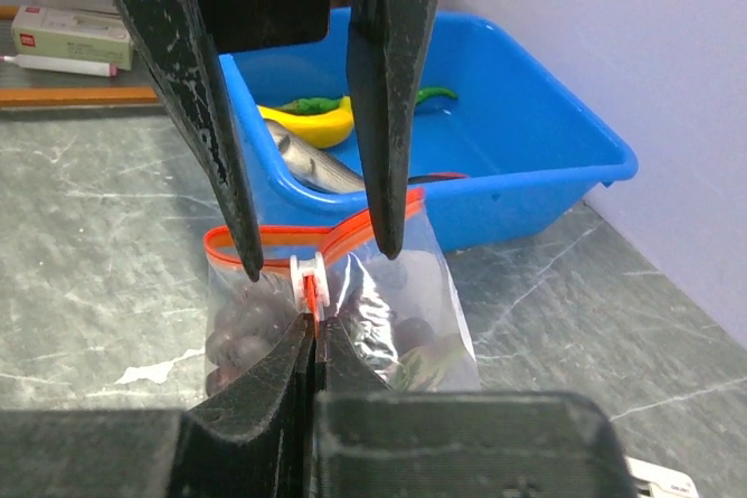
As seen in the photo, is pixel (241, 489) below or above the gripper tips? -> Below.
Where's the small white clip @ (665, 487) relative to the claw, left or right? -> right
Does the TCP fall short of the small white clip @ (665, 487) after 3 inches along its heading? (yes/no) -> No.
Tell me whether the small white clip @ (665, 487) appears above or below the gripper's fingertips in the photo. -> Below.
